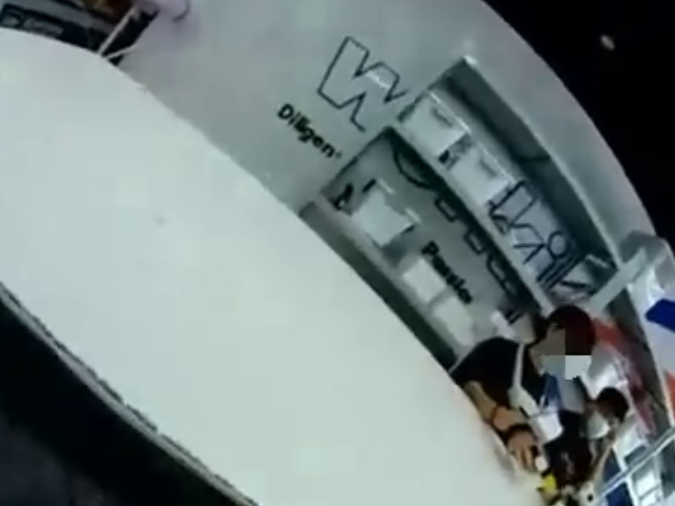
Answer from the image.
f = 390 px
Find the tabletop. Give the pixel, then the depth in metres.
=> (237, 345), 0.30 m
